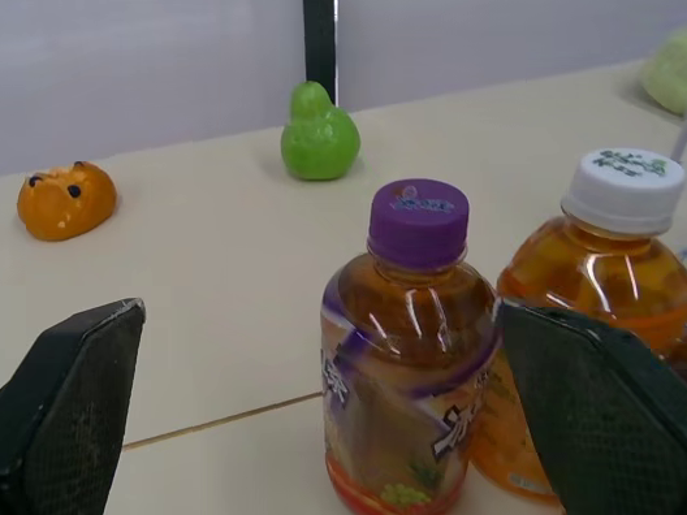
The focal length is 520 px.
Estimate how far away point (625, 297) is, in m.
0.164
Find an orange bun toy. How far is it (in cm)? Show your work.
Location: (63, 200)
Endpoints: (18, 215), (115, 188)
Size in the image = sqrt((115 - 18)**2 + (215 - 188)**2) = 101 px
Physical size ~ 8.3 cm
Distance = focal length * physical size / size in the image = 520 * 8.3 / 101 = 42.7 cm
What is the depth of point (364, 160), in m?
0.512
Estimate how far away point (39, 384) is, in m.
0.066
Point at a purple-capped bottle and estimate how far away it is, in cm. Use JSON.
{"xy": [410, 337], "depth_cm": 16.1}
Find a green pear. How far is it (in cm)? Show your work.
Location: (320, 138)
Endpoints: (311, 180), (331, 101)
Size in the image = sqrt((331 - 311)**2 + (180 - 101)**2) = 81 px
Physical size ~ 7.2 cm
Distance = focal length * physical size / size in the image = 520 * 7.2 / 81 = 46.2 cm
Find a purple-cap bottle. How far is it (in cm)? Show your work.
Location: (419, 213)
Endpoints: (371, 219), (466, 229)
Size in the image = sqrt((466 - 371)**2 + (229 - 219)**2) = 96 px
Physical size ~ 2.8 cm
Distance = focal length * physical size / size in the image = 520 * 2.8 / 96 = 15.2 cm
